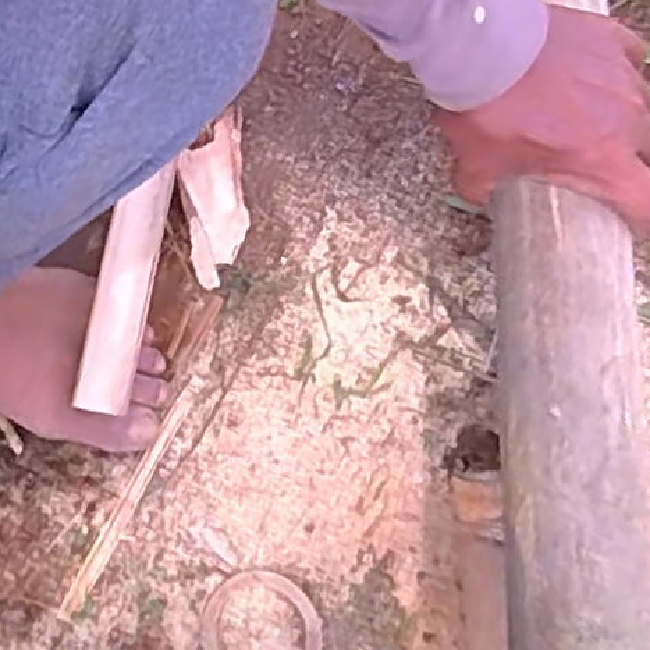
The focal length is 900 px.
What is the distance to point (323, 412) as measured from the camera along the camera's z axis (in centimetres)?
59.8

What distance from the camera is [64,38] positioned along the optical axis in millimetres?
216

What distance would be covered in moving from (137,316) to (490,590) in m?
0.261

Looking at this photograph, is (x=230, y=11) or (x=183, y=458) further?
(x=183, y=458)

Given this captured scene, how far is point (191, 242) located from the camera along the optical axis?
0.583 m

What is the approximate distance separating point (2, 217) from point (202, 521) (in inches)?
13.12

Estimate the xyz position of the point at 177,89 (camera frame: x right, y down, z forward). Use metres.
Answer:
(-0.044, -0.070, 0.259)

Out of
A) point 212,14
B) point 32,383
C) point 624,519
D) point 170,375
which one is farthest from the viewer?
point 170,375

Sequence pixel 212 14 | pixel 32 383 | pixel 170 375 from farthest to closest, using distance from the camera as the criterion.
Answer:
pixel 170 375 > pixel 32 383 > pixel 212 14

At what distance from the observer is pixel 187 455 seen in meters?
0.585

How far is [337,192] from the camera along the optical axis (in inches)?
24.03

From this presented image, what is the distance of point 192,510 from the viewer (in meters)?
0.584

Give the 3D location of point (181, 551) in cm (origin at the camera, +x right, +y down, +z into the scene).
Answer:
(-9.1, 13.5, 58.3)

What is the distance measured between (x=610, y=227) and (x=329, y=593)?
0.921 ft

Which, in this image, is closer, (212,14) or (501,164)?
(212,14)

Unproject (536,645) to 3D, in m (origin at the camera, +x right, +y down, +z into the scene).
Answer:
(0.088, 0.133, 0.443)

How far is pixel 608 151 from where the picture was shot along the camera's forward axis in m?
0.440

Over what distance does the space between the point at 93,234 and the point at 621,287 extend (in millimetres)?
318

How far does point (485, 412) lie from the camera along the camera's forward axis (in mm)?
609

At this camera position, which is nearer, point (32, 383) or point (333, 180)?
point (32, 383)

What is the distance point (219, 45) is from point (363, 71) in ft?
1.258

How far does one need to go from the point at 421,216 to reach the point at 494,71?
0.216 m

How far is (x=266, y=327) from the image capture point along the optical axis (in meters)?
0.597
